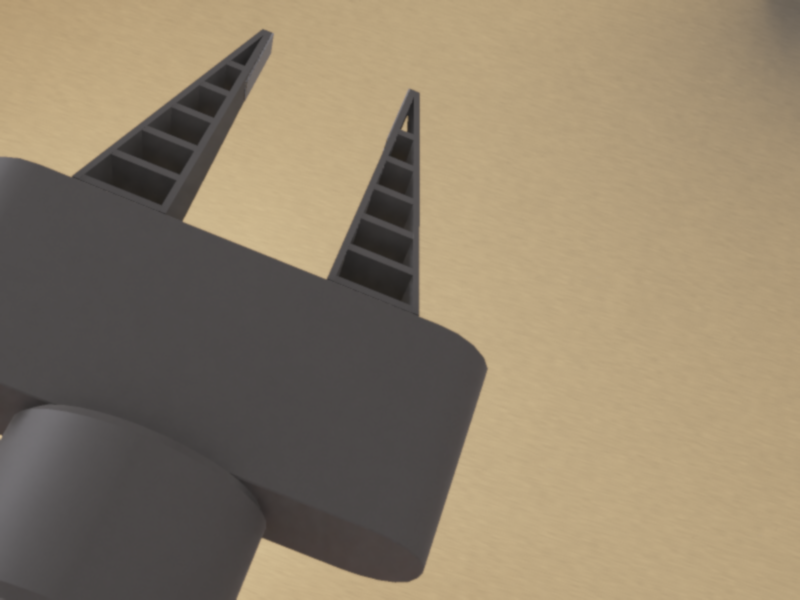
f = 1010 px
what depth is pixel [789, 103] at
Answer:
162.5 cm
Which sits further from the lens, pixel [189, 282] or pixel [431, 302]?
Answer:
Pixel [431, 302]
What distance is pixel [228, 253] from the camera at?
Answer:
28.3 cm
